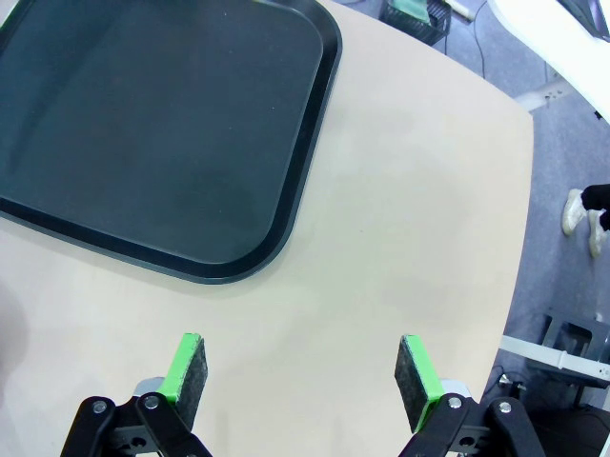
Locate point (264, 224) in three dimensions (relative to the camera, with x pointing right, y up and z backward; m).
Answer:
(-0.032, 0.009, -0.259)

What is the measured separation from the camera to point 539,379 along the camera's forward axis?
1363mm

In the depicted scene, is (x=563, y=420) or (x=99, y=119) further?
(x=563, y=420)

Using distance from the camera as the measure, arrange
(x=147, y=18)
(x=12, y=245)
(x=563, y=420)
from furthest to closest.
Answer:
(x=563, y=420) → (x=147, y=18) → (x=12, y=245)

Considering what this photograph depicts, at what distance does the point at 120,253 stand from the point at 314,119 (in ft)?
0.589

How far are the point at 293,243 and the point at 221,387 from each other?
0.429 feet

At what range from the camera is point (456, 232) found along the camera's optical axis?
0.305 meters

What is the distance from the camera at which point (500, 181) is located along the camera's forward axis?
1.059ft

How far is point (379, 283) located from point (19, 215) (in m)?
0.307

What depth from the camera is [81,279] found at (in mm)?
227

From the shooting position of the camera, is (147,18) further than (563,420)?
No

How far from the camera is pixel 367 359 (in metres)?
0.281

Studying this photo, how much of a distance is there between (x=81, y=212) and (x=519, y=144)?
443mm

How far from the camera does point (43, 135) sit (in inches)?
8.55

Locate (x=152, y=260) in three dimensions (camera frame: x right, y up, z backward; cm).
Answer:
(-11.2, -1.8, -23.1)

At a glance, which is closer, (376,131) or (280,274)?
(280,274)

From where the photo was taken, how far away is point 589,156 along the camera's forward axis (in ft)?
4.948

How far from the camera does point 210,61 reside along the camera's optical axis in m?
0.252

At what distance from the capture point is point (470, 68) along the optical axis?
1.331m

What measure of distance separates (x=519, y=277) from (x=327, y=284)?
143.5 centimetres

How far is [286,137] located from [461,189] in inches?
6.91

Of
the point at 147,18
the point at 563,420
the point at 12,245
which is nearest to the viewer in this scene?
the point at 12,245

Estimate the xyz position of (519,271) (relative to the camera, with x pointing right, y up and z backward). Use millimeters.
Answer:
(962, -162, -1339)
